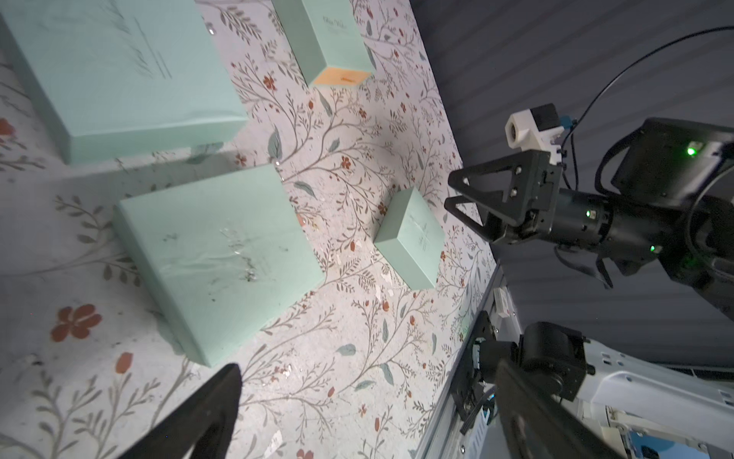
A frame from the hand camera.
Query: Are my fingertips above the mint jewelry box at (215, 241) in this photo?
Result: No.
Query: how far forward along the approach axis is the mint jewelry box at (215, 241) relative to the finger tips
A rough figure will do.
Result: Estimated 7 cm.
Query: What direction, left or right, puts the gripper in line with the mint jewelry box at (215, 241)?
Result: Looks like left.
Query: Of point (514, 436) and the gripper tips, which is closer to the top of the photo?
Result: The gripper tips are closer to the top edge than point (514, 436).
